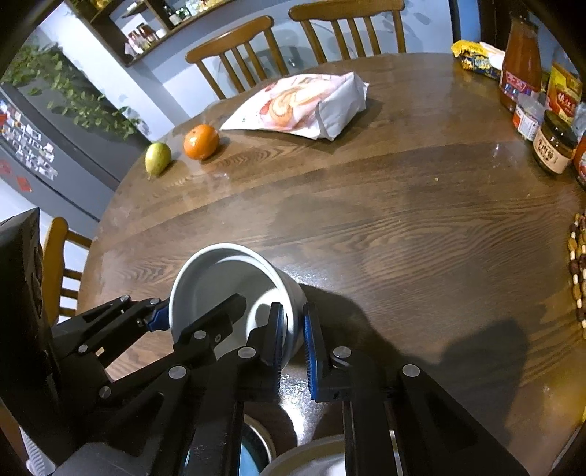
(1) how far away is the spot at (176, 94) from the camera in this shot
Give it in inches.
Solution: 40.0
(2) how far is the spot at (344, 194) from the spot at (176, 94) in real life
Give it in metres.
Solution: 1.430
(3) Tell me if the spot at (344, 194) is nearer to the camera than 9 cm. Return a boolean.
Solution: False
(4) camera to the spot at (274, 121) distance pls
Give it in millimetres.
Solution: 254
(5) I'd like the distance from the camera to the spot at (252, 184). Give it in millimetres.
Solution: 266
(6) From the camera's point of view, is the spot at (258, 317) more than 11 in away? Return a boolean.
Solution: False
